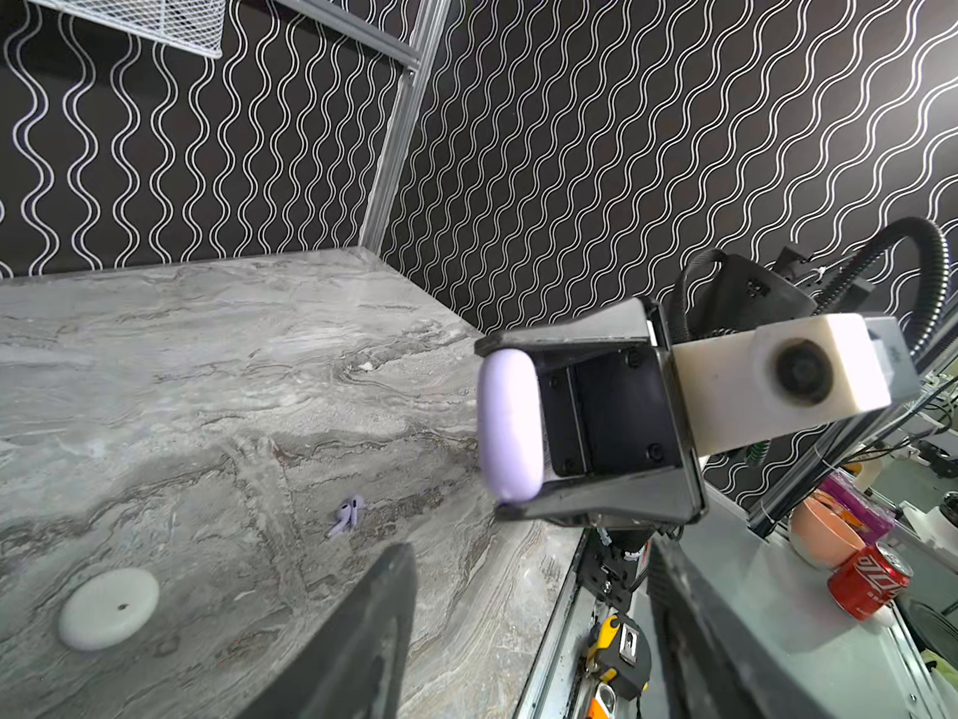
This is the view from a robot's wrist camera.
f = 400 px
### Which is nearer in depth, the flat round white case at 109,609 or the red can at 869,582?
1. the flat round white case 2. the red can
1.

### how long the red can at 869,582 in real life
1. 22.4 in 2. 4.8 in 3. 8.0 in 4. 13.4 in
2.

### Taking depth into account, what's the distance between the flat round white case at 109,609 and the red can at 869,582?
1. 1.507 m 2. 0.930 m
2.

